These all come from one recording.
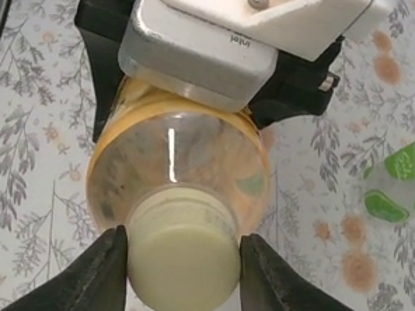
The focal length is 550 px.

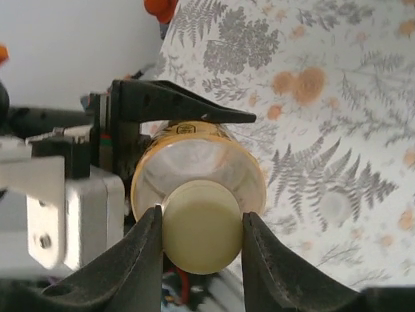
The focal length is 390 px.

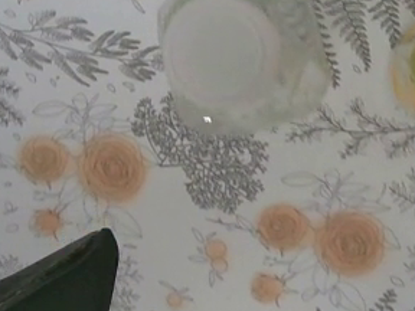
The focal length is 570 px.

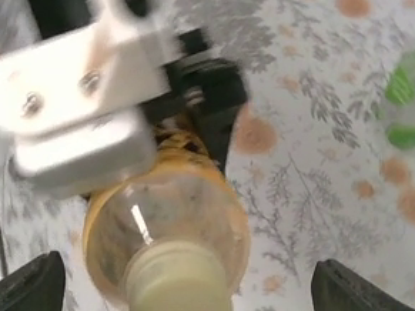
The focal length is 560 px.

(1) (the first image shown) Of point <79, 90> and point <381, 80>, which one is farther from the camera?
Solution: point <381, 80>
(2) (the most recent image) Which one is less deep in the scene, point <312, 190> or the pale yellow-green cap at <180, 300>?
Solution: the pale yellow-green cap at <180, 300>
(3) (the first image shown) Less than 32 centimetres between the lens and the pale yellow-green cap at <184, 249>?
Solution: yes
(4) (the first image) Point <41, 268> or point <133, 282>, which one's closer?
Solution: point <133, 282>
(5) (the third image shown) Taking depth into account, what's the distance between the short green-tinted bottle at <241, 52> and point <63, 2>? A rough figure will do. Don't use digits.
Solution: twenty centimetres
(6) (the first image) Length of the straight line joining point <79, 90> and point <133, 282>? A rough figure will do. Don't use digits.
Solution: thirty-eight centimetres
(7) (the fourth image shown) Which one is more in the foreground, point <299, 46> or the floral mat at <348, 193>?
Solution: the floral mat at <348, 193>
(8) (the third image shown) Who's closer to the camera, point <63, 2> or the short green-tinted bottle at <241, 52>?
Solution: the short green-tinted bottle at <241, 52>
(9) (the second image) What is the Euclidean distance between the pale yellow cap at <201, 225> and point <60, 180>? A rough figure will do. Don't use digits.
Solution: seven centimetres
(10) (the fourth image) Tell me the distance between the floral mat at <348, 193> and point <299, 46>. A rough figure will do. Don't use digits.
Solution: nineteen centimetres
